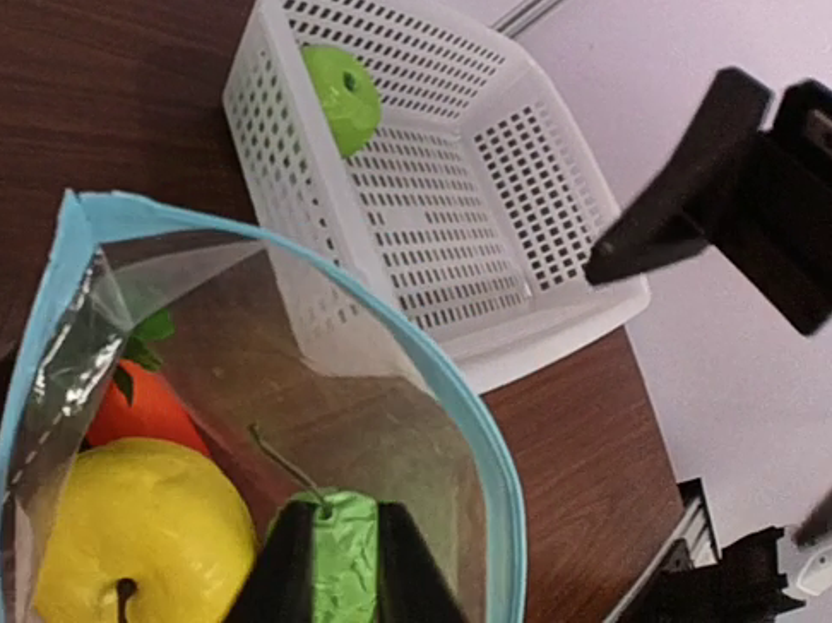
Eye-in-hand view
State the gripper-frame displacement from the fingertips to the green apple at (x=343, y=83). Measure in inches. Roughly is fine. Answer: Left by 0 in / up by 1 in / forward by 11 in.
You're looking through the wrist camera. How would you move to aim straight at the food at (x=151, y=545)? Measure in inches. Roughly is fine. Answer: Left by 2 in / down by 2 in.
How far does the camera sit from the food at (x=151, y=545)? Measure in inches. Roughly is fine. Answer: 5 in.
